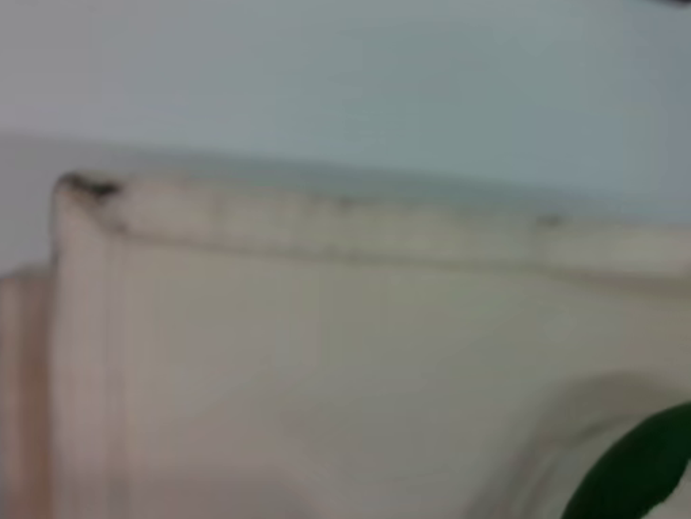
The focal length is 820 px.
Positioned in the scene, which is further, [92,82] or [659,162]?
[659,162]

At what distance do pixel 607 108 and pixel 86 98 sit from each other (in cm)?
22.3

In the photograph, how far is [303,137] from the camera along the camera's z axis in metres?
0.259

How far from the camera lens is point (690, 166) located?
36.9 cm

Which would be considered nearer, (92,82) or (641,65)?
(92,82)

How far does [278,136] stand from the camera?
25.4cm

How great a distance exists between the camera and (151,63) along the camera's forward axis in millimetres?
240

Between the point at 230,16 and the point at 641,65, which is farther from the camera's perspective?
the point at 641,65

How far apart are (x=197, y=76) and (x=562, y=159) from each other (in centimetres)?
15.1

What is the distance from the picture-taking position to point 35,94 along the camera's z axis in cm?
21.7

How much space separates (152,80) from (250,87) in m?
0.031

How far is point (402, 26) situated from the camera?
0.305m

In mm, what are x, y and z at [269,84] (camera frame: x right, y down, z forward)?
(-24, -55, 261)

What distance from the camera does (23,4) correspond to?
22.6 cm

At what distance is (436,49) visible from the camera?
310mm

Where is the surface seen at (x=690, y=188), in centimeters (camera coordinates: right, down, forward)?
(15.0, -3.1, 36.2)

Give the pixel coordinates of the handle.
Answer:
[634, 488]
